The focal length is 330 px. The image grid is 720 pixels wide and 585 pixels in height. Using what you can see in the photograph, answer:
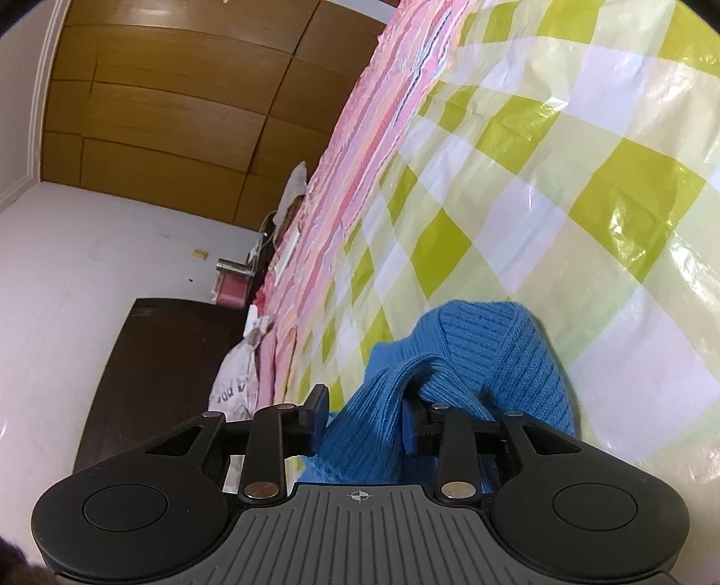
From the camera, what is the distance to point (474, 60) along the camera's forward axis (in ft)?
0.833

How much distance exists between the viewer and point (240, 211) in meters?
2.161

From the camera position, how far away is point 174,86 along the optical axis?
1.474 meters

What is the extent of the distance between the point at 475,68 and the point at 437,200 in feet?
0.505

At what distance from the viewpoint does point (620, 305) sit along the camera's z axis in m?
0.108

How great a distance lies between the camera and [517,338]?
0.465 ft

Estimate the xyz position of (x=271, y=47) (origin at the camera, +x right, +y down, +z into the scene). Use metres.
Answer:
(-0.519, -1.531, 1.446)

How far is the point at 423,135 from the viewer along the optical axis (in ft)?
1.068

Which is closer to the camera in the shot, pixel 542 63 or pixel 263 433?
pixel 263 433

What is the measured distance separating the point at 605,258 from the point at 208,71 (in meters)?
2.196

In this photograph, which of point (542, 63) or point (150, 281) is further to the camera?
point (150, 281)

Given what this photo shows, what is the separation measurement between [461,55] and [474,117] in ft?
0.454

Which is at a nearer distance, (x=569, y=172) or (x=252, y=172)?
(x=569, y=172)

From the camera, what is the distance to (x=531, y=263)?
161mm

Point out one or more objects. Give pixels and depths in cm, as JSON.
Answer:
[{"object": "green-and-white checked cover", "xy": [562, 189], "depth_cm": 14.5}, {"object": "blue knit garment", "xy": [495, 360], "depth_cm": 14.9}]

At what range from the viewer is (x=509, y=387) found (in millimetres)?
138

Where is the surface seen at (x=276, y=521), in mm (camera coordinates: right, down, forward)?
(-14, 35, 47)

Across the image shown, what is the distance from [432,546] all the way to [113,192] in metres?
2.698
